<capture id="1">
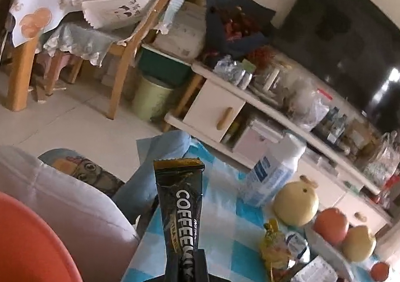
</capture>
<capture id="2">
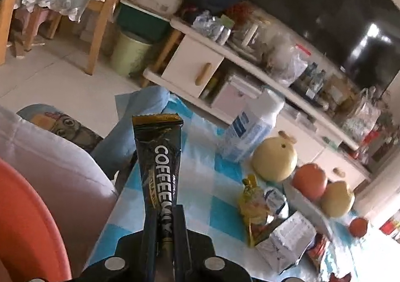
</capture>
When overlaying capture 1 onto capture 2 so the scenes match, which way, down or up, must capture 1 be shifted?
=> up
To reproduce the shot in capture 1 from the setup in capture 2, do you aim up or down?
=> up
